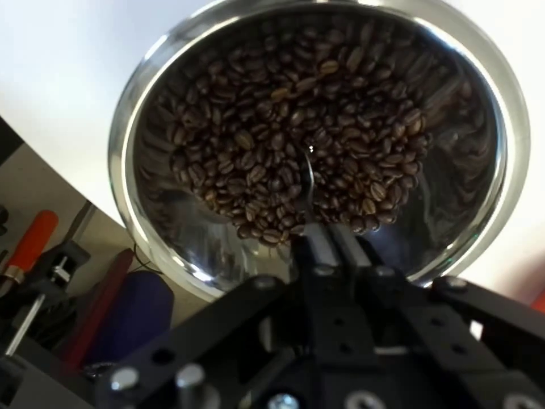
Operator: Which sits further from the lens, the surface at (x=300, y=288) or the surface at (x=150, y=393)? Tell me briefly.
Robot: That would be the surface at (x=300, y=288).
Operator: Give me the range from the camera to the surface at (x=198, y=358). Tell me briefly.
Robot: It's about 8.9 centimeters away.
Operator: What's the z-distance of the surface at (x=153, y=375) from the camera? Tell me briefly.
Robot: 8.3 centimeters, roughly.
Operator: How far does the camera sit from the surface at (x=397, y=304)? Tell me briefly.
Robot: Roughly 11.0 centimeters.
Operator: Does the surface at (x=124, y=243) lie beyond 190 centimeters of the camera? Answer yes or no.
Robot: No.
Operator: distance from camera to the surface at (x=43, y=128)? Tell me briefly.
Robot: Depth: 28.5 centimeters.
